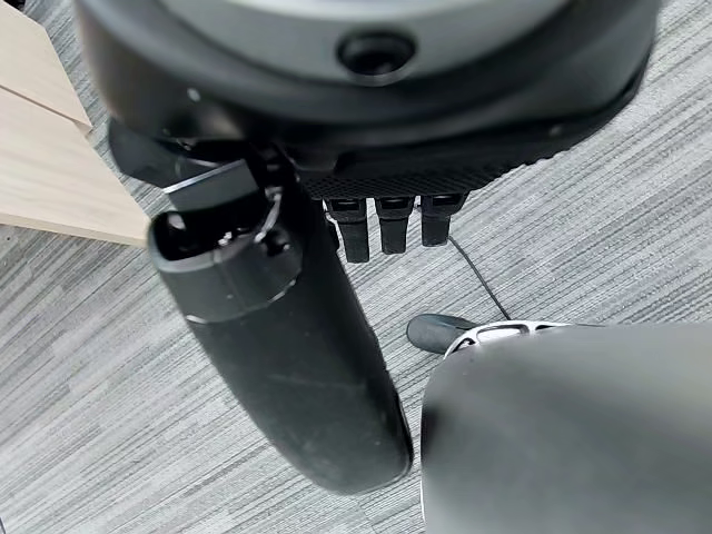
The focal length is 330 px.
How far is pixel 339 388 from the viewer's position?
8.0 centimetres

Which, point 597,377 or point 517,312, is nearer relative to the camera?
point 597,377

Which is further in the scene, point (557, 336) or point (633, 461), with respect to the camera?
point (557, 336)

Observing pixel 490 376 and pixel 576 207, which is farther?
pixel 576 207

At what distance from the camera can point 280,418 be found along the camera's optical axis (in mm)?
80

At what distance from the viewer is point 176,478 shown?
2.315ft

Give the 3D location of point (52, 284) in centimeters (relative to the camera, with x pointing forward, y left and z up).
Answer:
(81.7, 72.8, -1.9)

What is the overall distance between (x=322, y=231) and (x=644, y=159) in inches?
25.38

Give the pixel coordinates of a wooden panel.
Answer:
(45, 167)

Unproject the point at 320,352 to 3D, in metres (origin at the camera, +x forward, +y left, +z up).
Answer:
(0.074, 0.007, -0.016)

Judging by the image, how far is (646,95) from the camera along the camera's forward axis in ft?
1.699

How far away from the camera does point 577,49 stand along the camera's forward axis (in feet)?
0.151

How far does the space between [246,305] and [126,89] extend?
1.48 inches

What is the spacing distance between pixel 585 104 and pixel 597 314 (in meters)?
0.584

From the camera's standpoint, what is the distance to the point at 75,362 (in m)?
0.791

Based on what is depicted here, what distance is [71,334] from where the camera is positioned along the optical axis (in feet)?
2.609

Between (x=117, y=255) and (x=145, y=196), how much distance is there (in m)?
0.151

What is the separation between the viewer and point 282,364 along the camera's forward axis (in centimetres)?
7.1
